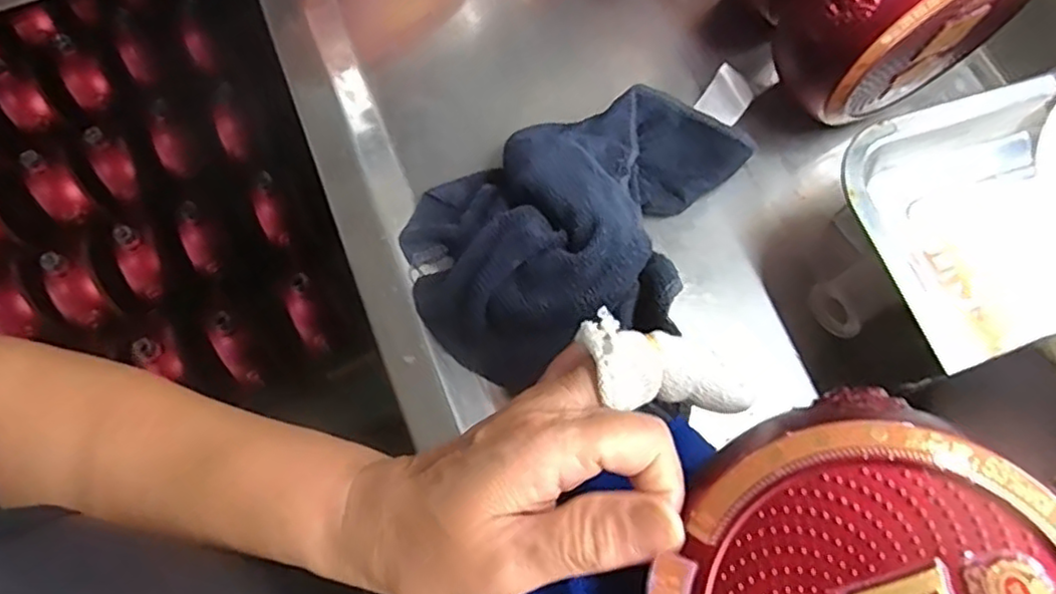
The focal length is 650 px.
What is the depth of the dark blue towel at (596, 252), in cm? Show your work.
Edges: (412, 284), (754, 151)
Real span ≈ 19.0 cm
Span in pixels = √((754 − 412)² + (284 − 151)²) = 367 px
Distance from the camera = focal length × real span ÷ span in pixels = 650 × 19.0 ÷ 367 = 33.7 cm
